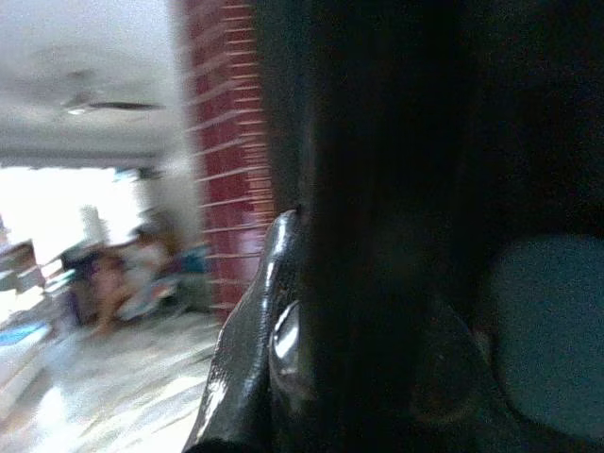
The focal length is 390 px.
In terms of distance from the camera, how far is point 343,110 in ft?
0.202

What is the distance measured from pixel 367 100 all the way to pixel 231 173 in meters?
0.649

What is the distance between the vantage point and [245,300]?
0.071 m

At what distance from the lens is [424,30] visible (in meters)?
0.054

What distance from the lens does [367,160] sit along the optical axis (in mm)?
63

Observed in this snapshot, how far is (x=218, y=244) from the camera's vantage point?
750 mm

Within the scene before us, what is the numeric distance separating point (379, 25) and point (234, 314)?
5.3 cm

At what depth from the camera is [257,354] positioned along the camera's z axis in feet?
0.200

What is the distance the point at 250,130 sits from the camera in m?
0.639

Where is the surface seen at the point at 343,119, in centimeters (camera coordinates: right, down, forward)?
(0.7, -1.7, 6.2)

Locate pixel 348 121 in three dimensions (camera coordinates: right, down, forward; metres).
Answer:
(0.008, -0.017, 0.062)

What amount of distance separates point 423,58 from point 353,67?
11 millimetres

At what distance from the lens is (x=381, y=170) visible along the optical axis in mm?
63

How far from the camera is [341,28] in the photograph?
0.059m

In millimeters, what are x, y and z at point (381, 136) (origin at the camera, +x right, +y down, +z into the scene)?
(13, -14, 62)
